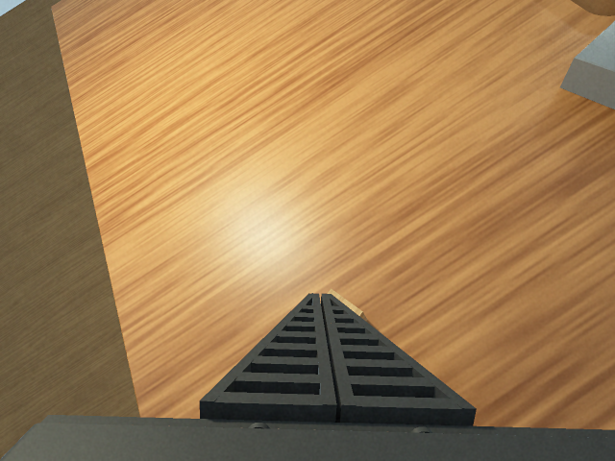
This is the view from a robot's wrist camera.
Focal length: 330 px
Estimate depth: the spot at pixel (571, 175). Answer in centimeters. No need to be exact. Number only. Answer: 23
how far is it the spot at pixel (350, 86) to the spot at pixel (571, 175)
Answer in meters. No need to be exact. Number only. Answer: 0.20
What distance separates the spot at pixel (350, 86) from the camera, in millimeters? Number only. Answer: 329
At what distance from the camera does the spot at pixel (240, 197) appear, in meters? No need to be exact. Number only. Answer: 0.30
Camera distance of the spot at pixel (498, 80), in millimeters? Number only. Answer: 283
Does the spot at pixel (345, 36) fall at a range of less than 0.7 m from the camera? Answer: Yes.
